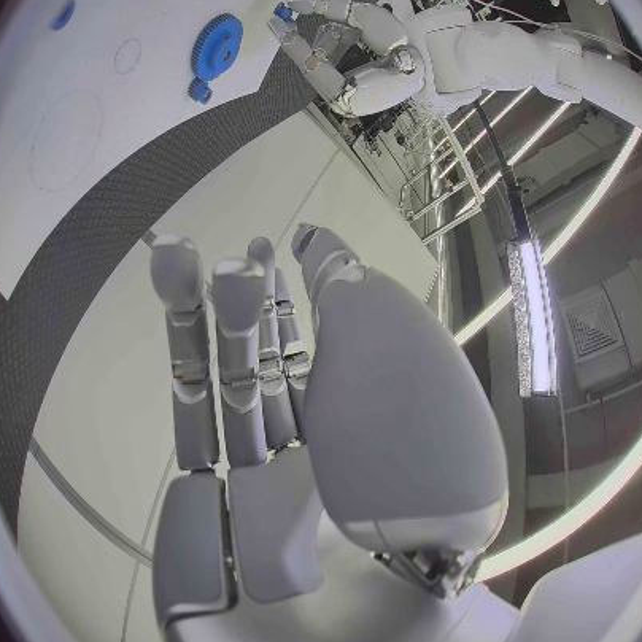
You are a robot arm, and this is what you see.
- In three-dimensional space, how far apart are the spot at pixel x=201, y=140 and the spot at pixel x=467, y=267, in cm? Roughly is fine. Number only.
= 244
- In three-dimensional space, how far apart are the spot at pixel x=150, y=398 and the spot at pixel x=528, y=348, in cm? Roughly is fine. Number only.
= 153
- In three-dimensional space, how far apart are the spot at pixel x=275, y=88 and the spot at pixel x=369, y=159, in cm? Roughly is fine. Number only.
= 182
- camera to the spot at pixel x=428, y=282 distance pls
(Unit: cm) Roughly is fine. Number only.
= 121
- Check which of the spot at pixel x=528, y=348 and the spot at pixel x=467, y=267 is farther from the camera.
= spot at pixel x=467, y=267
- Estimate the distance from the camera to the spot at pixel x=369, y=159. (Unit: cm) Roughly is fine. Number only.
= 180
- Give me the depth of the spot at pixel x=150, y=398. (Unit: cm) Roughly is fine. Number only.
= 89
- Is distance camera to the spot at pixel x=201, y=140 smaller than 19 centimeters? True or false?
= false
